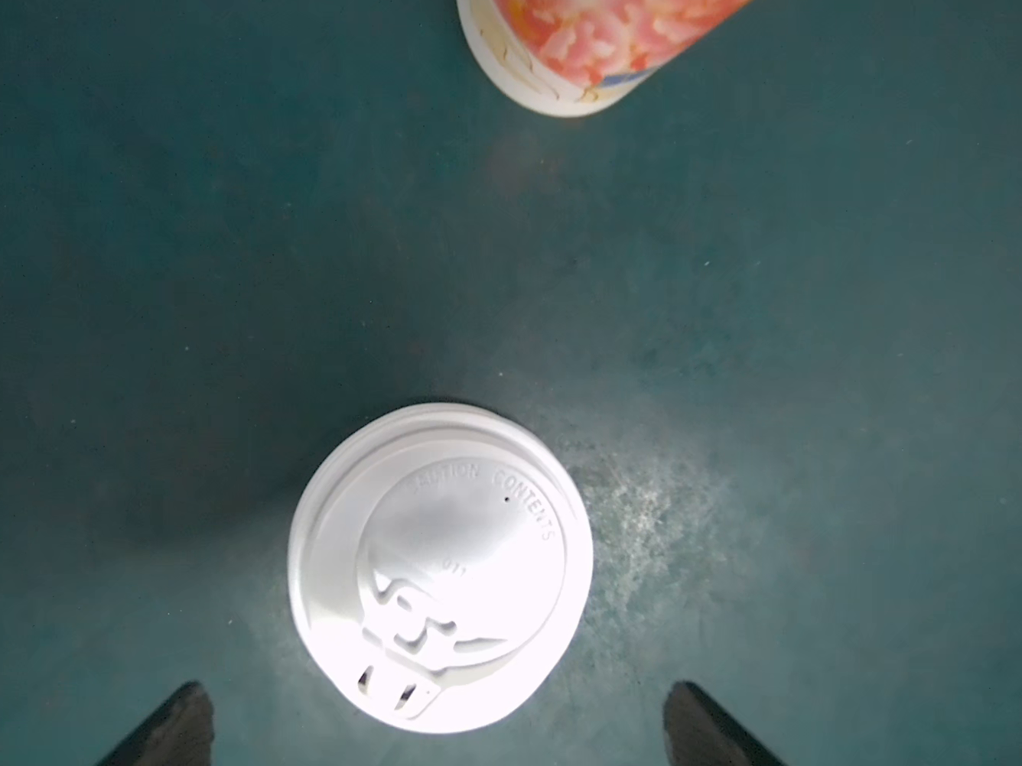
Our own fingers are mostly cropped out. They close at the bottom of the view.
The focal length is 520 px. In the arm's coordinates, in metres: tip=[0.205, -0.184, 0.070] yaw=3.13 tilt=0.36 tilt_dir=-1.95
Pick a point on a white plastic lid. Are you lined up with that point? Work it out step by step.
White plastic lid: at (441, 533)
Spot straight below the gripper: (413, 599)
Error right in the image ≈ 0.008 m
Error up in the image ≈ 0.018 m
Image right, in the arm's axes = (cos(yaw), sin(yaw)) = (cos(3.13), sin(3.13)) = (-1.000, 0.012)
Image up, in the arm's axes = (-sin(yaw), cos(yaw)) = (-0.012, -1.000)
Move = error right · image right + error up · image up = 0.008 · (-1.000, 0.012) + 0.018 · (-0.012, -1.000) = (-0.008, -0.018) m
Target = tip + move = (0.205, -0.184) + (-0.008, -0.018) = (0.197, -0.202) m
Length of the move = √((-0.008)² + (-0.018)²) = 0.01970 m
Lined up (within 0.02 m)? 0.01970 < 0.02, so yes
